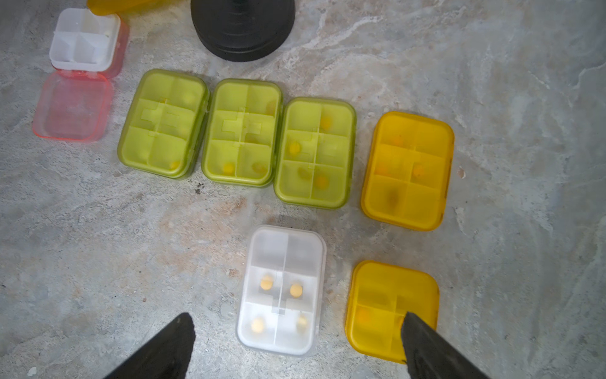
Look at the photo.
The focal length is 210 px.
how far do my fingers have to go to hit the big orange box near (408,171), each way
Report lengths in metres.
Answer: 0.103 m right, 0.024 m up, 0.123 m forward
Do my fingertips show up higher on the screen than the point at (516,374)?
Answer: yes
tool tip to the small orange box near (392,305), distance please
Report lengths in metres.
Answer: ~0.122 m
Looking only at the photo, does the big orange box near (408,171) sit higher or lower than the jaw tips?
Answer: higher
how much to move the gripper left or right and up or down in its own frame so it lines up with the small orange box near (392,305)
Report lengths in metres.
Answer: 0.082 m right, 0.065 m down
